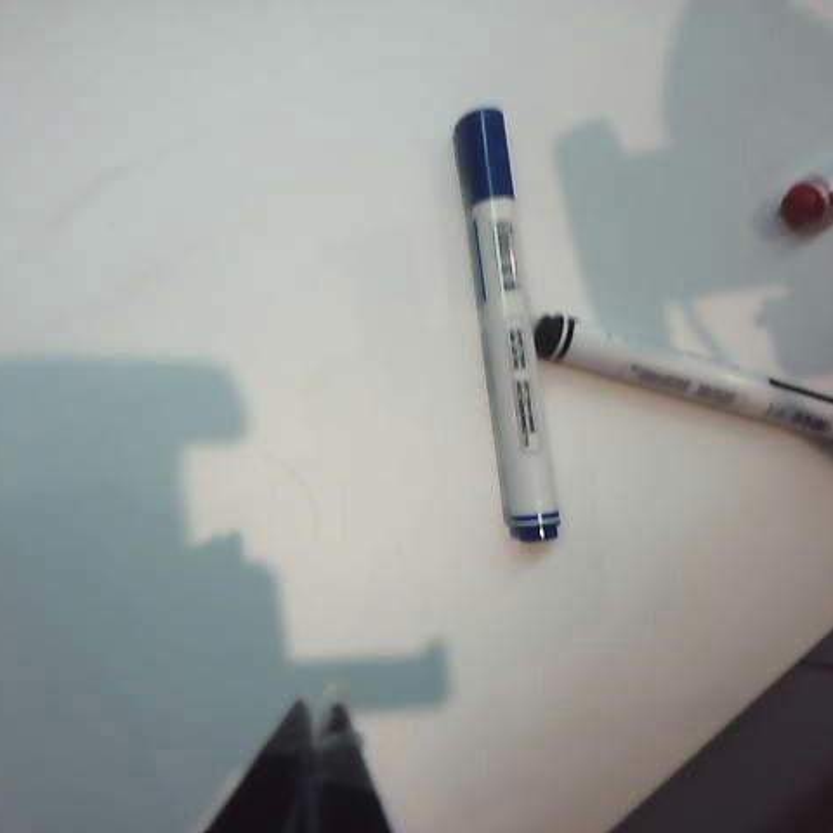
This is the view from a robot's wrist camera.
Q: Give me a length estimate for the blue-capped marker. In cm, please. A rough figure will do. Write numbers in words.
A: Fourteen centimetres
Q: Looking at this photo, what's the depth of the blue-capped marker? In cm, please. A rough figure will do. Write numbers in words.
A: Twenty-five centimetres
